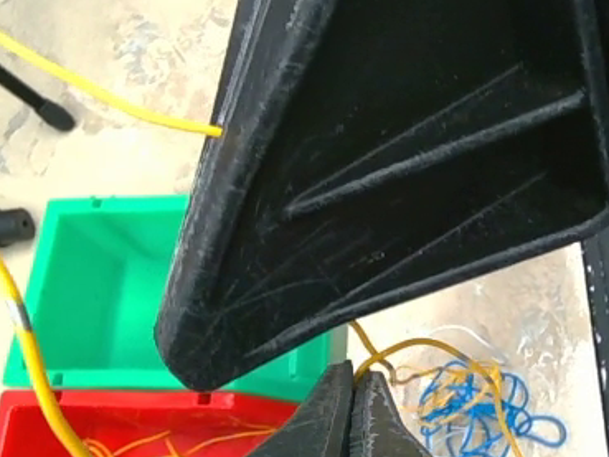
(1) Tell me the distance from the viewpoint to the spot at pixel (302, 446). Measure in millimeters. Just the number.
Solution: 96
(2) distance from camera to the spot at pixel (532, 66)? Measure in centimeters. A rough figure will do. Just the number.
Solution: 10
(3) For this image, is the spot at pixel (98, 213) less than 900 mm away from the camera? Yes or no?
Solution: yes
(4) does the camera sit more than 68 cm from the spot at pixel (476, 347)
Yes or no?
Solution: no
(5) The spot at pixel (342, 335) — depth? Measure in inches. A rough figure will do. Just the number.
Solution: 17
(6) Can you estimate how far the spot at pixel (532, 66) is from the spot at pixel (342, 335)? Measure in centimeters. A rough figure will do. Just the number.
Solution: 34
